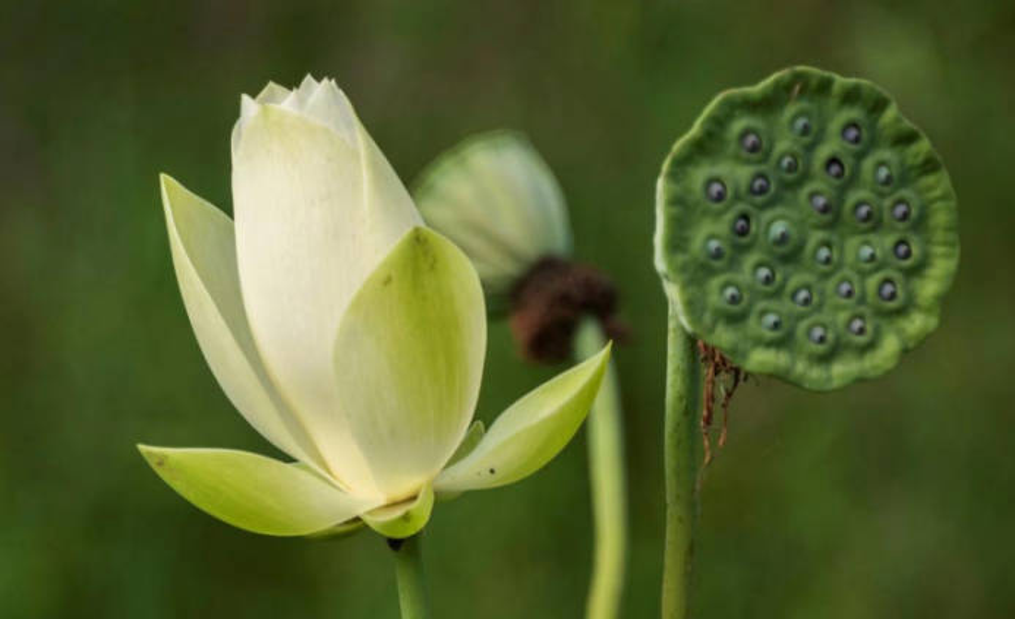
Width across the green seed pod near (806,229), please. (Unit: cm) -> 9.4 centimetres
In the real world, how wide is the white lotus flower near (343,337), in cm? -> 14.2 centimetres
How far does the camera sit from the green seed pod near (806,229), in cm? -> 70.5 centimetres
